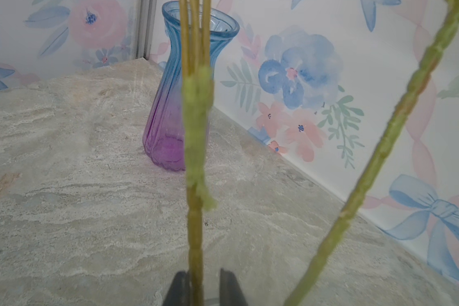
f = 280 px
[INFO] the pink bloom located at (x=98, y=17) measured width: 5in
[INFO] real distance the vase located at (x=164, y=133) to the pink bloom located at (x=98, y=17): 14in
